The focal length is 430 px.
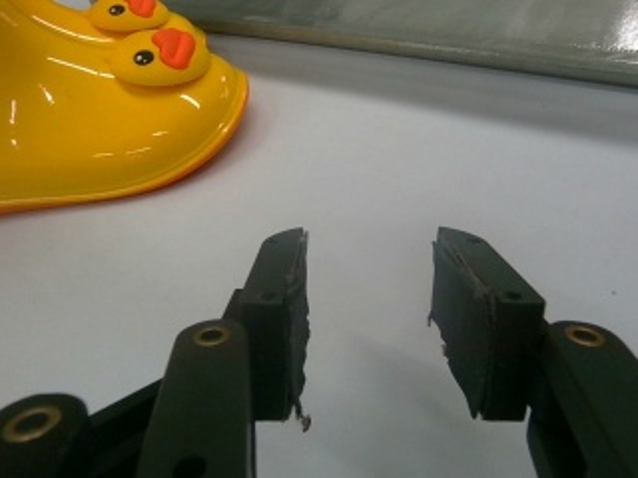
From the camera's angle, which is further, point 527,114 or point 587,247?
point 527,114

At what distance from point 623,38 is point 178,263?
0.823ft

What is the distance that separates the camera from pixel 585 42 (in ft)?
0.745

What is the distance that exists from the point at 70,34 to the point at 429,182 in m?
0.213

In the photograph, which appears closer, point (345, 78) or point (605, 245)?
point (605, 245)

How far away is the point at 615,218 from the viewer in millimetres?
152

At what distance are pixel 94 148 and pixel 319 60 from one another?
0.460 ft

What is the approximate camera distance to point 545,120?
19.5 centimetres

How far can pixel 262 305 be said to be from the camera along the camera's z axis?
74 mm

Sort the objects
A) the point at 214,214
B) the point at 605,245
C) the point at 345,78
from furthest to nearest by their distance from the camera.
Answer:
1. the point at 345,78
2. the point at 214,214
3. the point at 605,245

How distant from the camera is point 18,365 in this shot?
6.25 inches

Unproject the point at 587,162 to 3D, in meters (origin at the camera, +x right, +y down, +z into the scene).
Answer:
(0.110, -0.031, 0.173)

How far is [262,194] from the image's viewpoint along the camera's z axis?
19.7 centimetres

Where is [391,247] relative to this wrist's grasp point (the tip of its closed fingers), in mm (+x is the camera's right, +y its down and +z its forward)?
(15, -3, 50)

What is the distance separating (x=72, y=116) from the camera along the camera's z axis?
22.7 centimetres

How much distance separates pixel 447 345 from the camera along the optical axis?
0.302 feet

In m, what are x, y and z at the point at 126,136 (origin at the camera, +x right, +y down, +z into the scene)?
(-0.095, -0.051, 0.217)

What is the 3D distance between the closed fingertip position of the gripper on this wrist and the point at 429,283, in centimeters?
4.6

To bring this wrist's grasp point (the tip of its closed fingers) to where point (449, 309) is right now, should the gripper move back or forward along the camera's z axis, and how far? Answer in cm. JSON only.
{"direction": "back", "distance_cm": 2.3}

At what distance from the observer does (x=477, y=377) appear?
0.251 ft

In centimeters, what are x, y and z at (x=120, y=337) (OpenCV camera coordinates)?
(-7.1, 3.6, 15.8)

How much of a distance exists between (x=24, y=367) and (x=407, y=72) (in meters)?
0.225

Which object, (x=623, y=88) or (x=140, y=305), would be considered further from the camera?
(x=623, y=88)

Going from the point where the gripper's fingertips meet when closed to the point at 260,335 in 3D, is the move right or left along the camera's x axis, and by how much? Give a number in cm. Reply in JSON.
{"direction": "left", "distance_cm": 2.3}

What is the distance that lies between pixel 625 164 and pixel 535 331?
5.45 inches

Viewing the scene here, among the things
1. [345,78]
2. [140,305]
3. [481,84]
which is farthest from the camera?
[345,78]
